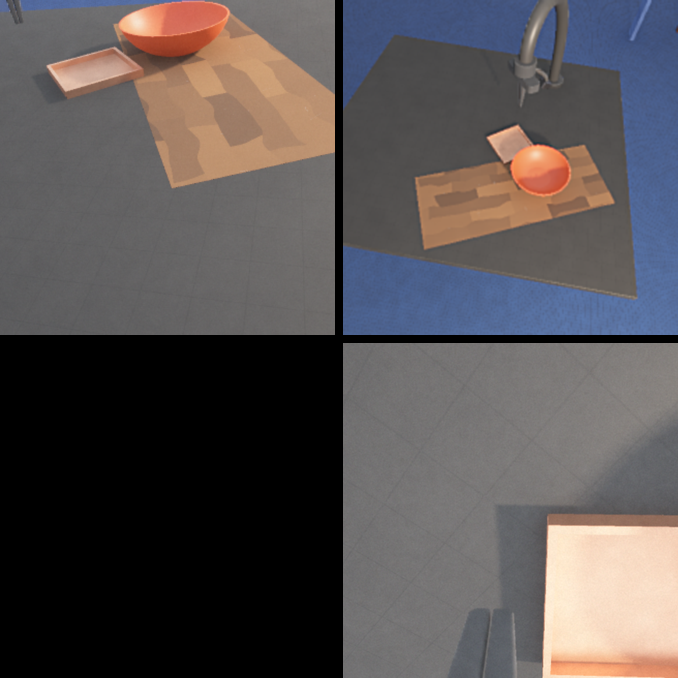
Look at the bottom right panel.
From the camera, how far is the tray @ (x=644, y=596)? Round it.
20 centimeters.
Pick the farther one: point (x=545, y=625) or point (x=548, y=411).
Point (x=545, y=625).
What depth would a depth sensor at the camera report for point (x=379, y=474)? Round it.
18 centimeters.
